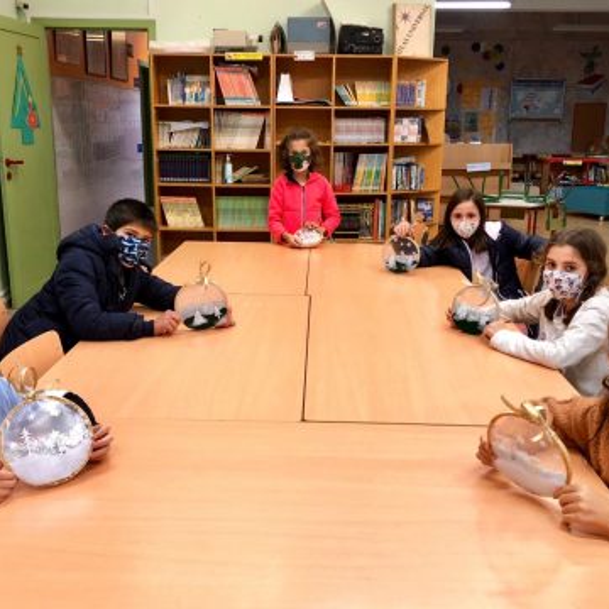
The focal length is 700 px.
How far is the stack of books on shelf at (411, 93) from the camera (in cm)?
563.7
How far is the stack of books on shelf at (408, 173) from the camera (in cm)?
582.8
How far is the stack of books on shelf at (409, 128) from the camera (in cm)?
571.9
